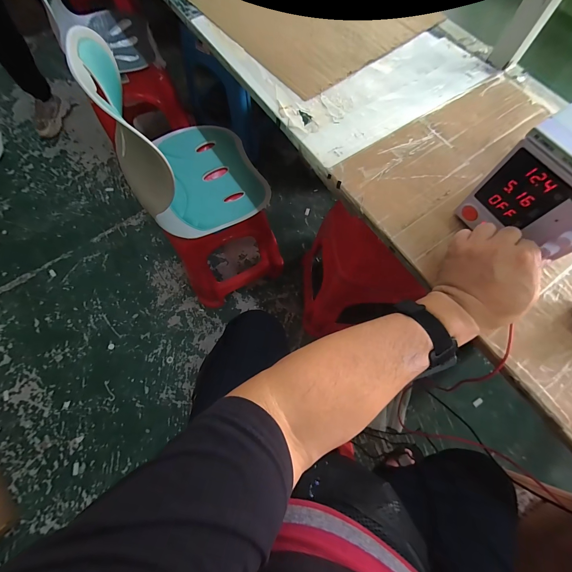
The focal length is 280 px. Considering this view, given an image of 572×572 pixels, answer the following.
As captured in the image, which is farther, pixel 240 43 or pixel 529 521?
pixel 529 521

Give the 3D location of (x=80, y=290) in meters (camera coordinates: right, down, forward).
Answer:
(-0.859, 0.017, 1.168)

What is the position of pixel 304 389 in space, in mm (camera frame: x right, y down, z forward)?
(16, 86, 234)

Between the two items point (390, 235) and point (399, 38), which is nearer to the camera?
point (390, 235)

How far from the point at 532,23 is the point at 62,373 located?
5.128 ft

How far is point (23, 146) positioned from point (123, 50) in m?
0.918

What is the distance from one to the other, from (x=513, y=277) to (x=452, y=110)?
1.176ft

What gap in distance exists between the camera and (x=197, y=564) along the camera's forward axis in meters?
0.144

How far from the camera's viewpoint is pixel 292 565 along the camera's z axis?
0.216 metres

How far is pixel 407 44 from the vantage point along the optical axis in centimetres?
54.3

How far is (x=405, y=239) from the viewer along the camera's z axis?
401 mm

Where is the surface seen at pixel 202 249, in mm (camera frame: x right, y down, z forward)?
(-245, -108, 818)

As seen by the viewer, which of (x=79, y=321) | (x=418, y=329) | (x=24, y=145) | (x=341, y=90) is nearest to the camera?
(x=418, y=329)

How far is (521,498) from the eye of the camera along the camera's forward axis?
74.1 cm

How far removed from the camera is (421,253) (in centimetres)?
39.5

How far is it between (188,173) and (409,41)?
59.1 centimetres

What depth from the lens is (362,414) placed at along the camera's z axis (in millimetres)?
257

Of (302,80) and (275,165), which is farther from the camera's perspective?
(275,165)

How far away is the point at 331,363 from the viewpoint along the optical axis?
249 millimetres

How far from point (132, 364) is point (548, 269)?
1212 millimetres

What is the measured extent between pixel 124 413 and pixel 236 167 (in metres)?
0.928

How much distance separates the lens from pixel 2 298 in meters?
1.170

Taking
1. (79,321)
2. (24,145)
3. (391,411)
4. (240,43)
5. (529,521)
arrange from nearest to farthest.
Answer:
(240,43)
(529,521)
(391,411)
(79,321)
(24,145)
